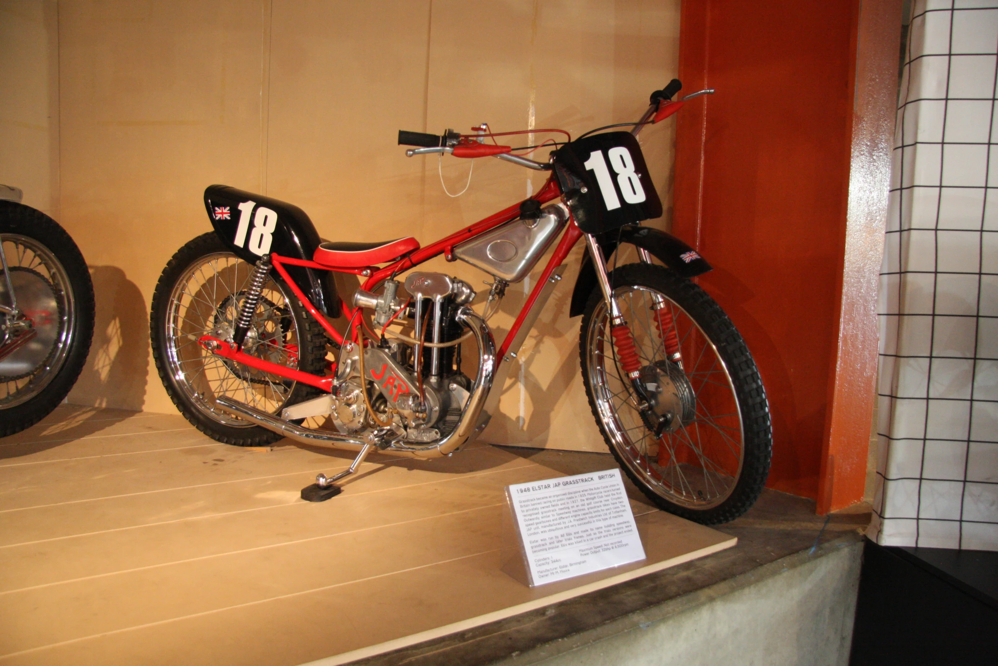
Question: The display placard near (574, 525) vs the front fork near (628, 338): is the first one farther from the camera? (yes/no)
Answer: No.

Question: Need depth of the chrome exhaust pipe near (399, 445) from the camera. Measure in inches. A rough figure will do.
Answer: 79 in.

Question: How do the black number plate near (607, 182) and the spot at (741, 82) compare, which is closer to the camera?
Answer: The black number plate near (607, 182).

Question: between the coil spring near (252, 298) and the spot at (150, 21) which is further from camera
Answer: The spot at (150, 21).

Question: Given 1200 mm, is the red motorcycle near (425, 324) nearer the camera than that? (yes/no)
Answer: No.

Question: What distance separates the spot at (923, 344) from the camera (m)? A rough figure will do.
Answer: 1.73 m.

